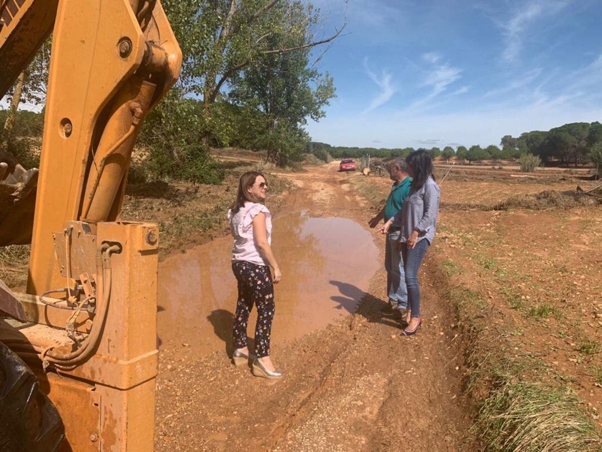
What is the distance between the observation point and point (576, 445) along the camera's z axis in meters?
2.67

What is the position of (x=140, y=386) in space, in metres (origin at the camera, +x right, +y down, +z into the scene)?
(-0.72, 0.72, 1.88)

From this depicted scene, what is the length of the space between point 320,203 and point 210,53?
800 cm

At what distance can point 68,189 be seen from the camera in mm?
2113

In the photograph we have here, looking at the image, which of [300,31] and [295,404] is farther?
[300,31]

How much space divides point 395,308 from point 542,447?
325 centimetres

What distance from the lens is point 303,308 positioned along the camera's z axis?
6.25 m

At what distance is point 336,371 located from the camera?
14.4 feet

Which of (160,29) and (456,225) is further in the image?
(456,225)

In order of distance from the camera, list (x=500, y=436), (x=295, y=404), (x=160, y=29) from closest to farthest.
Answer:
(x=160, y=29), (x=500, y=436), (x=295, y=404)

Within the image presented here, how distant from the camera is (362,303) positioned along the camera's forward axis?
6.50 meters

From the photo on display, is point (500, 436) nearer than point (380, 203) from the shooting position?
Yes

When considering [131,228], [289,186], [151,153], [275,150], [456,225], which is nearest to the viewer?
[131,228]

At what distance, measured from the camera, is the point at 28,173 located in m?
2.68

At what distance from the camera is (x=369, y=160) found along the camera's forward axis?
4500 cm

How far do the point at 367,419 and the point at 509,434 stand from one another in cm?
112

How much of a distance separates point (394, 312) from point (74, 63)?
5018mm

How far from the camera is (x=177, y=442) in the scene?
3.24 meters

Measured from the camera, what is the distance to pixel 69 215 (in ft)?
6.98

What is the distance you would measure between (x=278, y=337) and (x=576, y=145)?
2303 inches

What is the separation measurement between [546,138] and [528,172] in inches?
1030

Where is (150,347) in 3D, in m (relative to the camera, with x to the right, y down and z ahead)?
(-0.70, 0.56, 1.93)

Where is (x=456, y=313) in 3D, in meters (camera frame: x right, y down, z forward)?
(2.06, 1.16, 5.50)
